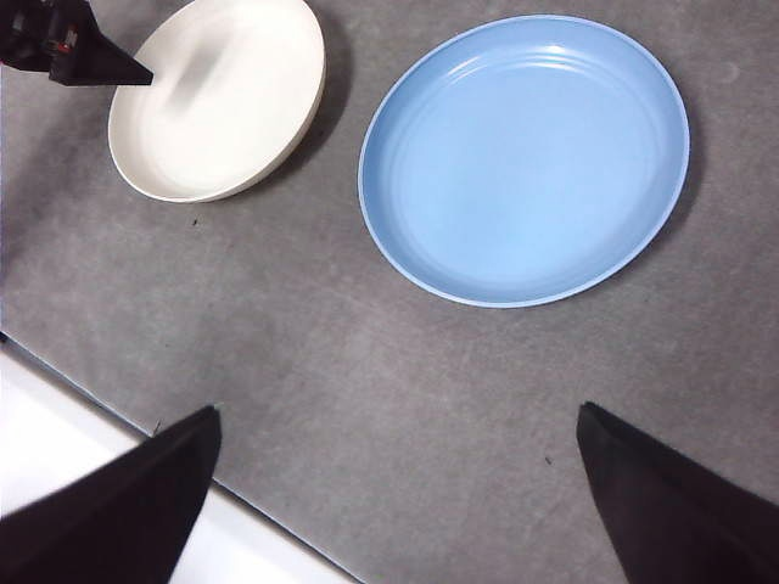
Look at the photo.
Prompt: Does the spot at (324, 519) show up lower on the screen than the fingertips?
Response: yes

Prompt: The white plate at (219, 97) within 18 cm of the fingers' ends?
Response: no

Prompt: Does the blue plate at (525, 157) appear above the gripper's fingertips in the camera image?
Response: yes

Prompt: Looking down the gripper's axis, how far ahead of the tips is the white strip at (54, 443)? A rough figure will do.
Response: 24 cm

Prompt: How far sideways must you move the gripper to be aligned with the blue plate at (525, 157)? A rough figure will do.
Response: right 8 cm

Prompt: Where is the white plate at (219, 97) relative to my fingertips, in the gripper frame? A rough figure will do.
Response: left 15 cm, up 6 cm, forward 39 cm

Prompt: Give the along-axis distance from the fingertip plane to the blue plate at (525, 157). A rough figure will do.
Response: 26 cm

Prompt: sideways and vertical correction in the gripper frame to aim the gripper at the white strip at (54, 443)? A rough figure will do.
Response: left 26 cm, down 18 cm

